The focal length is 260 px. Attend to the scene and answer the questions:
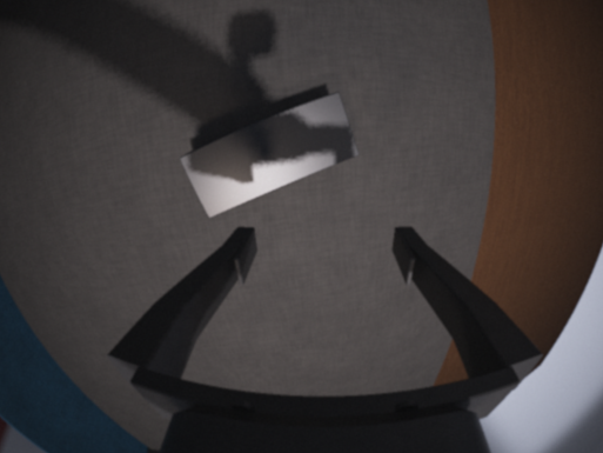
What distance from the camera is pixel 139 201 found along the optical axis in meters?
0.236

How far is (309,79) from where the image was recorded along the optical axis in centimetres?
21.6

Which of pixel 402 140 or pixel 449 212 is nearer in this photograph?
pixel 402 140

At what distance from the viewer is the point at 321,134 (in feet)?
0.643

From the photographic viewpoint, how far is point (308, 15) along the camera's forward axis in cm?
18.9

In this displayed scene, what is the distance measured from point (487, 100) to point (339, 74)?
0.662 feet

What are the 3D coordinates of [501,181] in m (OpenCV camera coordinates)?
(1.095, -0.227, 1.145)

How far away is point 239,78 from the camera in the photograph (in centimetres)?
20.6

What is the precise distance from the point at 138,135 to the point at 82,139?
0.071m

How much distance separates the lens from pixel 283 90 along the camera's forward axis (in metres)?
0.217

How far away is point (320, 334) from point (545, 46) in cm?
197.5

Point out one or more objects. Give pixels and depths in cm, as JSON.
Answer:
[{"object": "box", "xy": [270, 153], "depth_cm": 19.6}]

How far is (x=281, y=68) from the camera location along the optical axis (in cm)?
20.8

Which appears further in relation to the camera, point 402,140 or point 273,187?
point 402,140

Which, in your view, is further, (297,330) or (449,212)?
(297,330)

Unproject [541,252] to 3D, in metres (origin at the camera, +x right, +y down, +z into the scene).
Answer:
(1.936, 0.264, 1.517)

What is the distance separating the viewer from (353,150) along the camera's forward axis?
0.672ft

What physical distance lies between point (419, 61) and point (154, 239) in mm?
339
